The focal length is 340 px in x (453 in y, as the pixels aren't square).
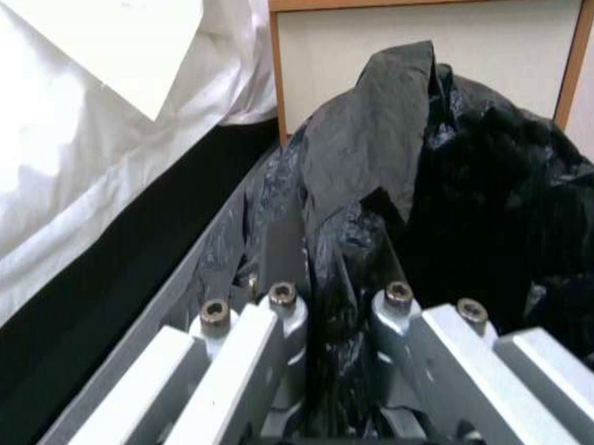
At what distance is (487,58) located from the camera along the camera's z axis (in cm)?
40.2

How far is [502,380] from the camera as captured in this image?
0.223ft

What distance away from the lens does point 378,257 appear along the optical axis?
105 mm

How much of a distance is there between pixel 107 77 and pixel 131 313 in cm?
24.6

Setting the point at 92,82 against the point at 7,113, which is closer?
the point at 7,113

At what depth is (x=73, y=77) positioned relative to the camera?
0.876 ft

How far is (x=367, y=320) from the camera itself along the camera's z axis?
3.93 inches

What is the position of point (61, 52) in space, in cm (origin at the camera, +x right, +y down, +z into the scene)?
(-18.4, -10.0, 25.5)

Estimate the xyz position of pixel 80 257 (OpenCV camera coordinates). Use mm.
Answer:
(-227, 28, 346)

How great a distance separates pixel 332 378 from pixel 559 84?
440 mm

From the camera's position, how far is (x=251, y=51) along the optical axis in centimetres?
40.5

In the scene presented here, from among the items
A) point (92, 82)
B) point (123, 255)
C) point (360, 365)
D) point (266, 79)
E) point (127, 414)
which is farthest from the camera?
point (266, 79)

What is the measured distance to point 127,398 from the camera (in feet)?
0.220

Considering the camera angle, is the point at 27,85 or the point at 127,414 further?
the point at 27,85

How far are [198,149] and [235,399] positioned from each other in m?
0.473

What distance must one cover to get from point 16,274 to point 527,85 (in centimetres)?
53.1

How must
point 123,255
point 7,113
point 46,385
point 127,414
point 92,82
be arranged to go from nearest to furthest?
1. point 127,414
2. point 7,113
3. point 92,82
4. point 46,385
5. point 123,255

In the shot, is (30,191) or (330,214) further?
(30,191)

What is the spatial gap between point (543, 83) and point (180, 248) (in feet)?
1.606

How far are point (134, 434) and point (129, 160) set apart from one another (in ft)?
1.067

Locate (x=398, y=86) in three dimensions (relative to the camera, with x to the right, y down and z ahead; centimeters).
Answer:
(4.3, -4.3, 14.4)

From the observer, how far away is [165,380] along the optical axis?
0.072 m

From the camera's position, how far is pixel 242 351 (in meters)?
0.077
